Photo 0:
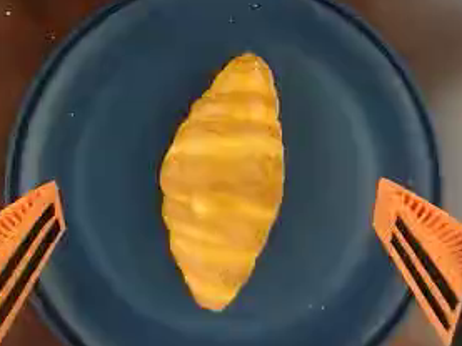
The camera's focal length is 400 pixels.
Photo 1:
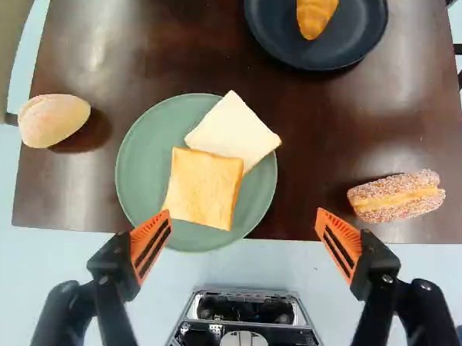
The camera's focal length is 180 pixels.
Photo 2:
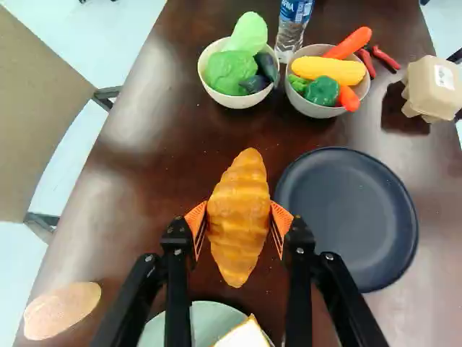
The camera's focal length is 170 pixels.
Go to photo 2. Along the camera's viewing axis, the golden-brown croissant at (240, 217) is sixteen centimetres out.
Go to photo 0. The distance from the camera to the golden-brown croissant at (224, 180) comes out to twenty-one centimetres.
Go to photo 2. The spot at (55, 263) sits thirty centimetres from the camera.
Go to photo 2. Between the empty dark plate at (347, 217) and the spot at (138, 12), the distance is two hundred thirty-seven centimetres.
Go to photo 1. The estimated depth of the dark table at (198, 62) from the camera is thirty-three centimetres.
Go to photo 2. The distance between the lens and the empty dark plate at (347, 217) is thirty-one centimetres.
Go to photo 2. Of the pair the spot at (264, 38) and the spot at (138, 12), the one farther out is the spot at (138, 12).
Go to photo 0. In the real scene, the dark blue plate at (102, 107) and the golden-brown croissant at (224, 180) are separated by nine centimetres, point to point.
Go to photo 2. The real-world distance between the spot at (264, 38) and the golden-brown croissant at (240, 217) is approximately thirty-six centimetres.
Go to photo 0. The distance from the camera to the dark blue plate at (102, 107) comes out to twenty-four centimetres.
